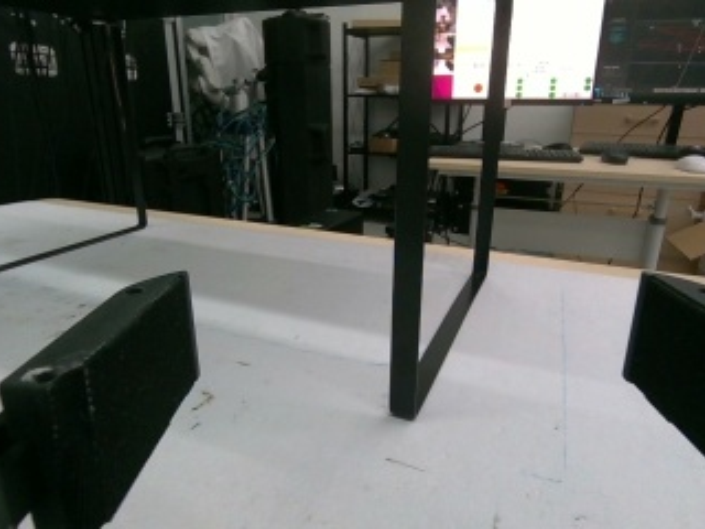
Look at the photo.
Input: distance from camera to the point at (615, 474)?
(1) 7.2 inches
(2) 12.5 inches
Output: 1
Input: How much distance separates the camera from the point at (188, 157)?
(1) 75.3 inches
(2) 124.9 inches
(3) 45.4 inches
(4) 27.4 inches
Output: 1
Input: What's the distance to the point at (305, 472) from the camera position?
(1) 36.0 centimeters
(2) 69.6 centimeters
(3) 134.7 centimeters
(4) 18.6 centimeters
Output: 4
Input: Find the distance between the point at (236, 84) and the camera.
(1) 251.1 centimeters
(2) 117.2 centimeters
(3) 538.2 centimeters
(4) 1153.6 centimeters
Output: 1
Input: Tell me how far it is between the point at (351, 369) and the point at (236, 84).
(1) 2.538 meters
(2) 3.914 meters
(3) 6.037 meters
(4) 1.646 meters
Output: 1
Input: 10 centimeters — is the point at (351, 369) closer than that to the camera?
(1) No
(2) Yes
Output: 1
